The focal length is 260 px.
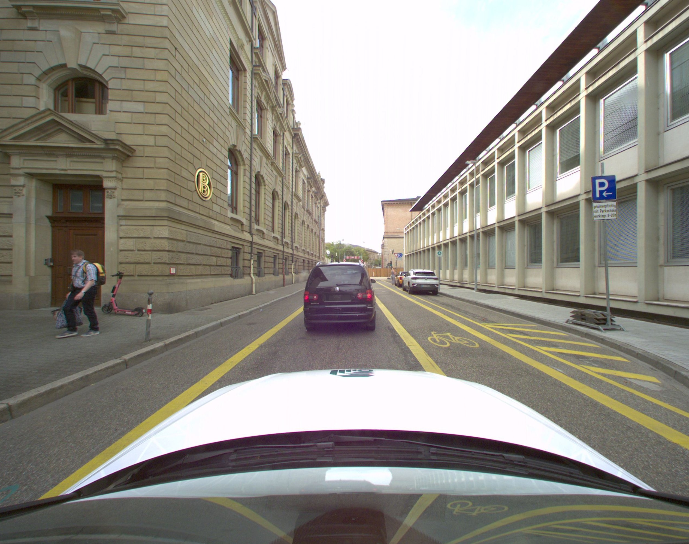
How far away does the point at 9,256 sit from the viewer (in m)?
8.06

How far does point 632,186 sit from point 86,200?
17270 mm

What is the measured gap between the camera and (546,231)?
1140 centimetres

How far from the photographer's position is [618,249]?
857 centimetres

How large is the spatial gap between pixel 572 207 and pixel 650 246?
3.47 meters

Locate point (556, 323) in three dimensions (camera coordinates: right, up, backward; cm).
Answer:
(595, -143, -734)

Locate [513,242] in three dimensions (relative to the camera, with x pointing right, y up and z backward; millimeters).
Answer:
(9305, 1612, -14404)

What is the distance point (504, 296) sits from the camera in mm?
13647

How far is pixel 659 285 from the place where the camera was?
740 cm

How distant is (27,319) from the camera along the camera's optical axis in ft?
22.4

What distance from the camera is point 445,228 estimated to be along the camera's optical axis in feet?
82.0

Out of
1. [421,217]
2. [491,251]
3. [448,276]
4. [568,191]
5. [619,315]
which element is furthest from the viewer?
[421,217]

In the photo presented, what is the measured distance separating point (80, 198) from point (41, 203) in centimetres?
91

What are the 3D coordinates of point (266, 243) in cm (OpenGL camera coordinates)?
(-524, 192, -1782)

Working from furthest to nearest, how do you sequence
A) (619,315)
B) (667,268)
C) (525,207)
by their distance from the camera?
(525,207) > (619,315) > (667,268)

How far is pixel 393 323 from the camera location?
7.41m

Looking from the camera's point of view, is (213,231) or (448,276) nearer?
(213,231)

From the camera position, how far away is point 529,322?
805cm

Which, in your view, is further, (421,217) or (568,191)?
(421,217)

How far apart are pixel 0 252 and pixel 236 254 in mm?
7520

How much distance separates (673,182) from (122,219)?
15856mm

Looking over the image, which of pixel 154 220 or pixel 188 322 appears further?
pixel 154 220

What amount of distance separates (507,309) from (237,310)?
9930mm
